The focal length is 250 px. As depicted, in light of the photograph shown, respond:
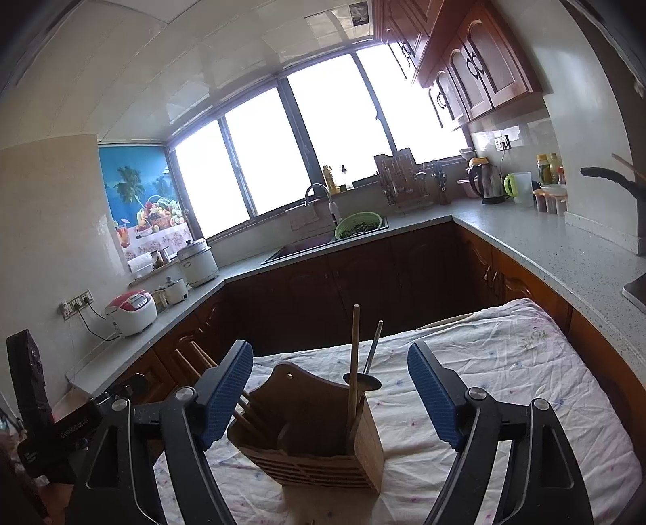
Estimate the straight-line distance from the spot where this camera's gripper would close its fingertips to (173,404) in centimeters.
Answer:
8.4

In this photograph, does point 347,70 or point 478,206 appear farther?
point 347,70

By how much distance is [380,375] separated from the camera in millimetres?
419

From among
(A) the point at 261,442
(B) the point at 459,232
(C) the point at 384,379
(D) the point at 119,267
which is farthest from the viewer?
(D) the point at 119,267

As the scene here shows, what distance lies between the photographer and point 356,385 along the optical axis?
195 mm

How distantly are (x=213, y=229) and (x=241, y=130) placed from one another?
1.002 meters

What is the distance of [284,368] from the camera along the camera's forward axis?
0.783ft

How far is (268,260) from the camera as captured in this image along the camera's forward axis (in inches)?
63.08

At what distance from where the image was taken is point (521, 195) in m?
0.853

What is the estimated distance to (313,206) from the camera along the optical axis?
71.07 inches

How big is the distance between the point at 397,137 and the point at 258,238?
141.2cm

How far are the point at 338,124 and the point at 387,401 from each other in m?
1.984

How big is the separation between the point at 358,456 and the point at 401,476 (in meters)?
0.122

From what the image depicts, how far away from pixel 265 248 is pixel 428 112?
5.748ft

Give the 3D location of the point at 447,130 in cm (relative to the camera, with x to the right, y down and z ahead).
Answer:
(81.6, -100.5, 134.5)

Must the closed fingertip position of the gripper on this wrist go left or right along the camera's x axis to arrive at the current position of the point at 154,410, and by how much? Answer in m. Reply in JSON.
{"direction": "left", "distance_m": 0.065}

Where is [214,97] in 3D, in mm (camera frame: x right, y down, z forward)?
(-1017, -1615, 1621)

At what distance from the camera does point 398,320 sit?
4.673ft

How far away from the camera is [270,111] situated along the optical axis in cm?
177.7

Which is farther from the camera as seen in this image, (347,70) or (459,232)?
(347,70)

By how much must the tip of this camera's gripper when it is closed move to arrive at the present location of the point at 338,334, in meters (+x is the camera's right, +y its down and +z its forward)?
(0.063, 0.328, 1.418)

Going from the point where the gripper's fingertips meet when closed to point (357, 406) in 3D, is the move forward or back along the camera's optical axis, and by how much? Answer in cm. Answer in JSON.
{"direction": "forward", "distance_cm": 8.7}

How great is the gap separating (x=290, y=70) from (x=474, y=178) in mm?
1726

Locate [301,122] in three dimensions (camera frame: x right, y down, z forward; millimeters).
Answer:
(-221, -1286, 1768)

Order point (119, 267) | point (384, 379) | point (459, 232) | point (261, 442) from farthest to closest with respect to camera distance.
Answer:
point (119, 267)
point (459, 232)
point (384, 379)
point (261, 442)

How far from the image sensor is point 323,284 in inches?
56.11

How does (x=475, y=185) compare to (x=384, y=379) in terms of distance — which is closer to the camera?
(x=384, y=379)
